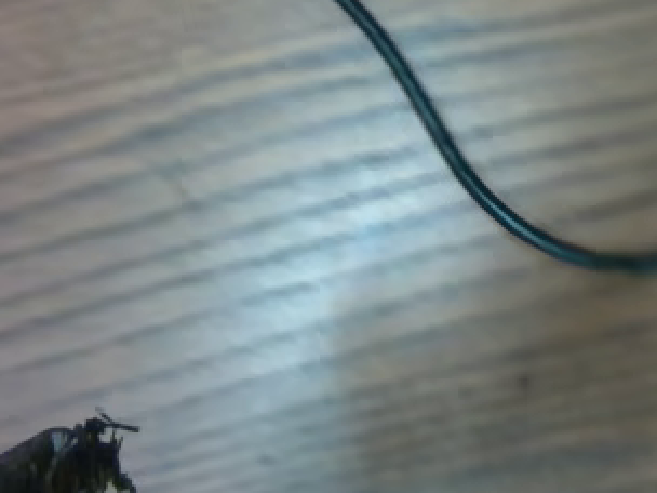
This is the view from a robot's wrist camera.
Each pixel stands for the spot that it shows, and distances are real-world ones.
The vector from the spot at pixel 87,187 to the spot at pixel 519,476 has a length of 141 millimeters.
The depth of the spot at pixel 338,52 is 191 millimeters.
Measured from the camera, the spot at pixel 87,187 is 206 millimeters away.
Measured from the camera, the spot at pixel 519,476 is 183 millimeters away.
